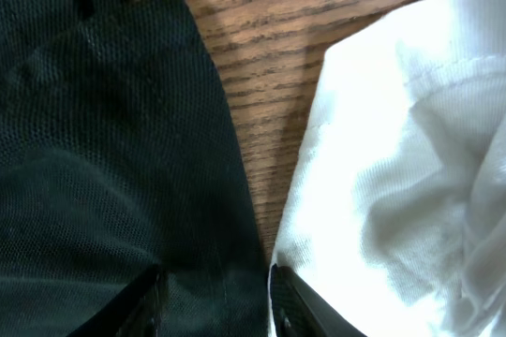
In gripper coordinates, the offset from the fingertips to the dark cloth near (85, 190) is 3.6 centimeters left, 3.1 centimeters up and 0.0 centimeters forward.
